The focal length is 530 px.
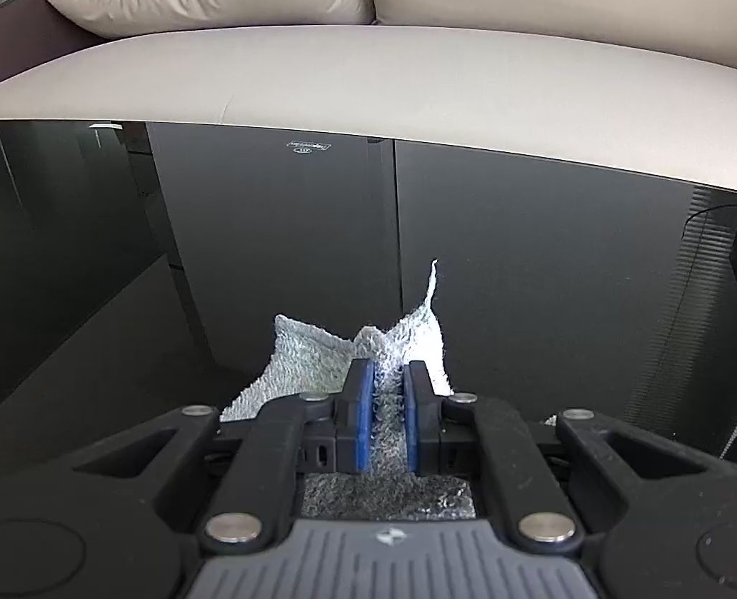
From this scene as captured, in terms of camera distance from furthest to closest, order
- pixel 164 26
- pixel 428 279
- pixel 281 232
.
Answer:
pixel 164 26
pixel 281 232
pixel 428 279

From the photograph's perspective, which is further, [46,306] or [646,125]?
[646,125]

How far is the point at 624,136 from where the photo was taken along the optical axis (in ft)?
1.589

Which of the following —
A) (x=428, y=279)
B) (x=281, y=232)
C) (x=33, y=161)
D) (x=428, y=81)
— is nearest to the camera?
(x=428, y=279)

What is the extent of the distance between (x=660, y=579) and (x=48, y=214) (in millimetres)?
426

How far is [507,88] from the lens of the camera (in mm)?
613

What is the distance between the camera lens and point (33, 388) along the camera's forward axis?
0.211m

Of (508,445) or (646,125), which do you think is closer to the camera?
(508,445)

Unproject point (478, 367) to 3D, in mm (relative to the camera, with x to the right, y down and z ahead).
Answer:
(44, 27, 207)

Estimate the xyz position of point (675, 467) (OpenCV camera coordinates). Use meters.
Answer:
(0.049, 0.028, 0.072)

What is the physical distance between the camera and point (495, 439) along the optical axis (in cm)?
8.5

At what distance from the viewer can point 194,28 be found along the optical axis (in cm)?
110.5

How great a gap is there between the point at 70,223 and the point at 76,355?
15.6cm

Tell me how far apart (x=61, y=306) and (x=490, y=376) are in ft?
0.741

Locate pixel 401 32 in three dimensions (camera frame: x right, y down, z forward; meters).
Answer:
(0.059, -0.495, 0.898)

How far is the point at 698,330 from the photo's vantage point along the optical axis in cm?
20.7

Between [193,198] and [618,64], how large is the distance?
685 millimetres

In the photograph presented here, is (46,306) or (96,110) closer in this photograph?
(46,306)

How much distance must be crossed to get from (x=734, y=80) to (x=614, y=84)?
0.285 meters

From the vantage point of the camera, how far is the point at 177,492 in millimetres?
70

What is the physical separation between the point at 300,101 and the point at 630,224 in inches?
18.14

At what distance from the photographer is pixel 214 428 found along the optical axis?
0.092 meters

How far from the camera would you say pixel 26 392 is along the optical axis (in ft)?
0.684
